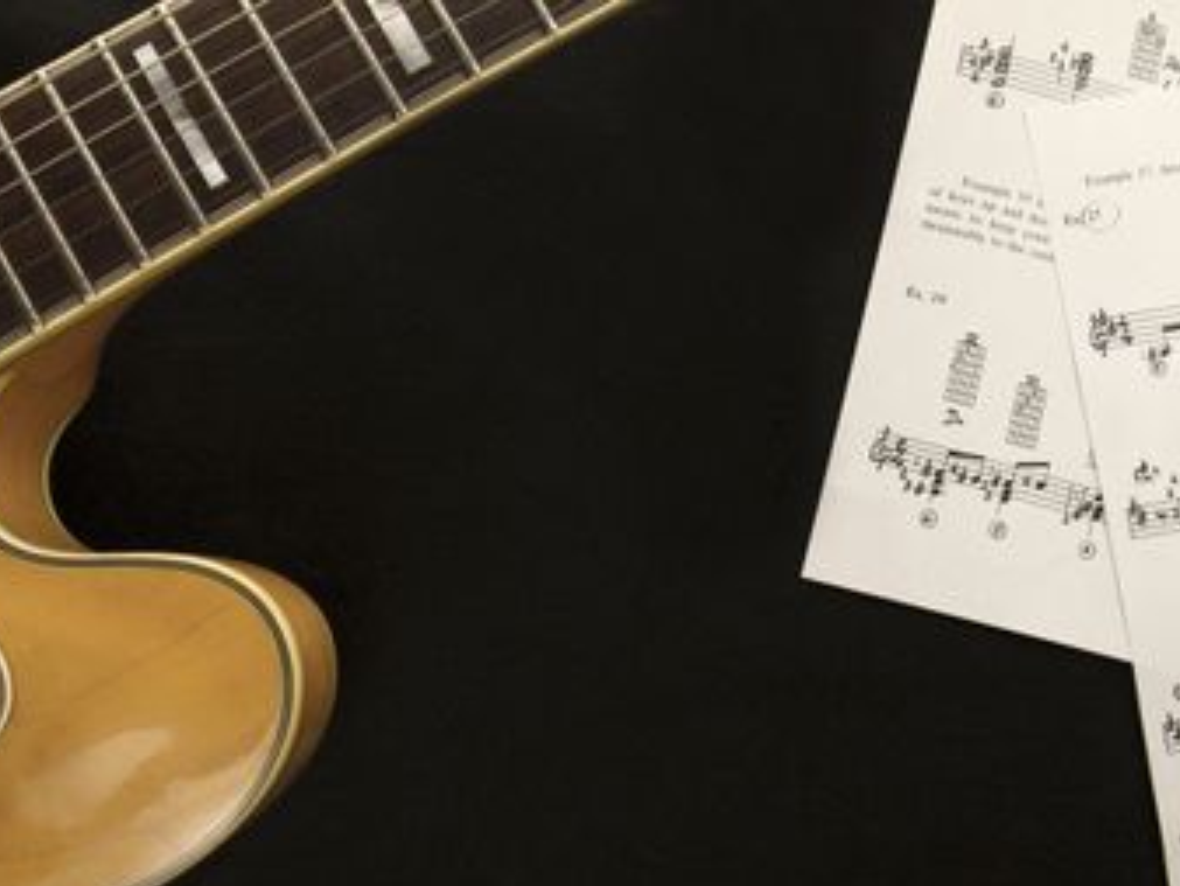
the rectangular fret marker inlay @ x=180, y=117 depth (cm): 45.9
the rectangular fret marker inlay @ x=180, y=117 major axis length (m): 0.037
